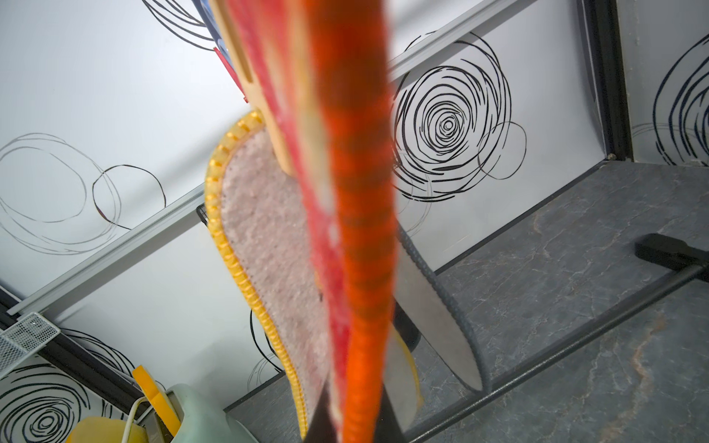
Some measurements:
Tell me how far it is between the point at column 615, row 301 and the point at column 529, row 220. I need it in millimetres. Around 223 millimetres
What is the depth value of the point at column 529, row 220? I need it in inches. Around 20.7 inches
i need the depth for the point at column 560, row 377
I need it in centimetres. Around 30.2 centimetres
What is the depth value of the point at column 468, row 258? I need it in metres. Around 0.537 metres
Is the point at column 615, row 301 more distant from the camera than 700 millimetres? No
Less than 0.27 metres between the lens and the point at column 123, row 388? No
